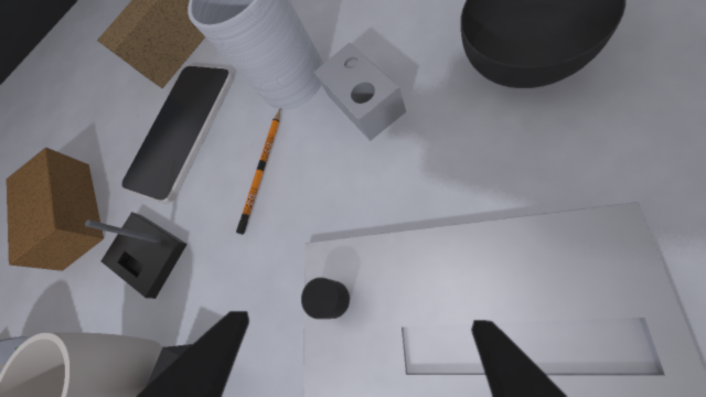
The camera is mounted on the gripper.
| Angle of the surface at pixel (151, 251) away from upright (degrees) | 90 |
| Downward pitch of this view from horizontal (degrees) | 63 |
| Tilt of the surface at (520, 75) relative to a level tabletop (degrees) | 86 |
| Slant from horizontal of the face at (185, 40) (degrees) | 90 |
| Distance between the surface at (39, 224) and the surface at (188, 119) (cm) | 17 |
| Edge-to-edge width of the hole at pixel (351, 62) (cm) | 1 |
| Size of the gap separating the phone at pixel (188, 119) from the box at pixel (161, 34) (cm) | 2 |
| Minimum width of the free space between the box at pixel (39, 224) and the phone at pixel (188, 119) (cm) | 4 |
